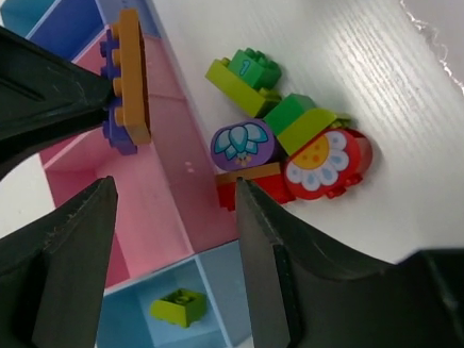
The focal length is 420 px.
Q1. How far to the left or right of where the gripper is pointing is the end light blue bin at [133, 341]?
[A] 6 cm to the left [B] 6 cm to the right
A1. [A]

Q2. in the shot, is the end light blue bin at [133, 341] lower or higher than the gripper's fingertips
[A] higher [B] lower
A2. [B]

